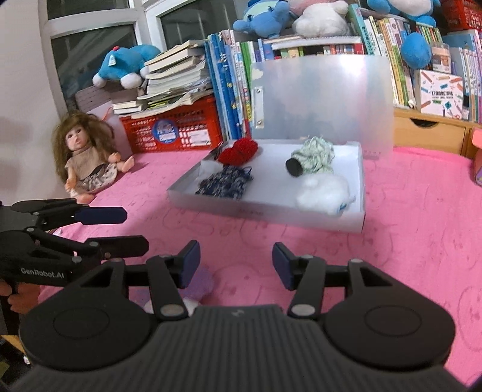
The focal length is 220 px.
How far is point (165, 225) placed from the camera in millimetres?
343

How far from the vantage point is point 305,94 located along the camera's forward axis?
43.9 centimetres

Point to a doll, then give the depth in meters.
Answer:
[87,160], 0.509 meters

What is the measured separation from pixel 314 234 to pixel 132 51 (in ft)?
2.350

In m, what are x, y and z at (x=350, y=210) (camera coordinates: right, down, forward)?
(0.136, 0.024, 0.247)

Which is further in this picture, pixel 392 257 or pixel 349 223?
pixel 349 223

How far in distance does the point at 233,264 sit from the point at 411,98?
0.530 meters

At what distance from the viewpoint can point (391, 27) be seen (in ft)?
1.030

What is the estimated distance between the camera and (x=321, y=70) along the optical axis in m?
0.403

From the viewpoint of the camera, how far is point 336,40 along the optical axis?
36.5 centimetres

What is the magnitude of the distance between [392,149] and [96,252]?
1.628ft

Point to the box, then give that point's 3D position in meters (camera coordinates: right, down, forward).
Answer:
(265, 213), at (0.036, 0.028, 0.293)

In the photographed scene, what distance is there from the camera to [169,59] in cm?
48.8

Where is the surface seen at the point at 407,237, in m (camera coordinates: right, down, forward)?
(0.214, 0.059, 0.219)

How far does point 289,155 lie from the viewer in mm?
452

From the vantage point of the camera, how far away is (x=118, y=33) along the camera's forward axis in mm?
616

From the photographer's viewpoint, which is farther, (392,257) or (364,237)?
(364,237)

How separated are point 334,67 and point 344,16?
182 millimetres

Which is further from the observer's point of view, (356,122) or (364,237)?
(356,122)
